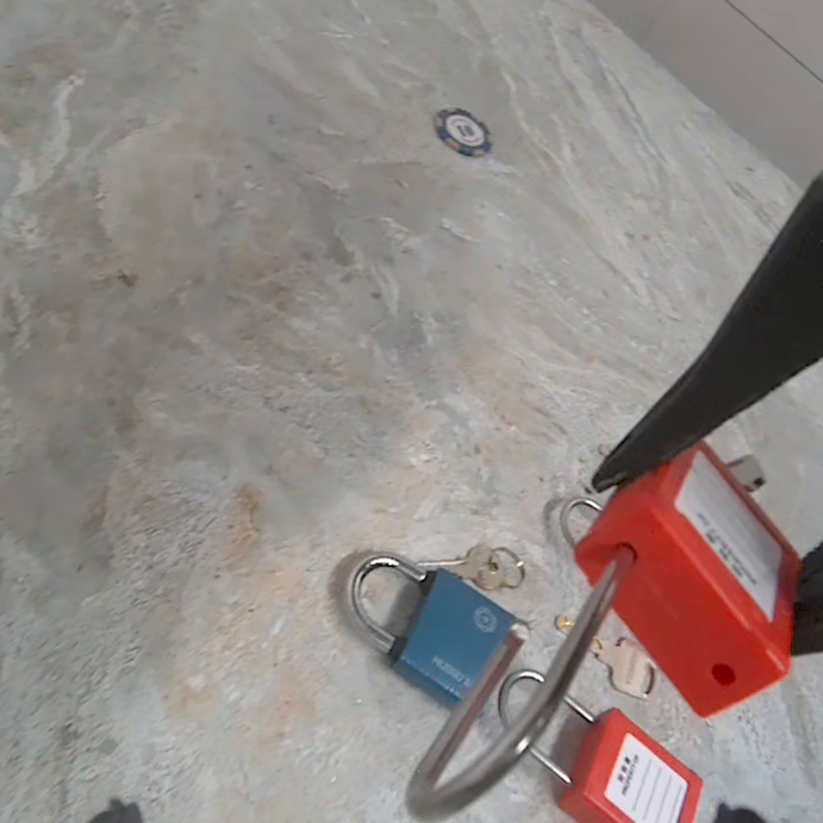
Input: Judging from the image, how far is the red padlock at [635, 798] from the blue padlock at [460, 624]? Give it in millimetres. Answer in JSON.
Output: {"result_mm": 90}
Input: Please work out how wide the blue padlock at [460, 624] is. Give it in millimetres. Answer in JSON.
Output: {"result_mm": 42}
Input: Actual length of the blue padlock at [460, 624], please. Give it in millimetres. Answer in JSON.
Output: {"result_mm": 65}
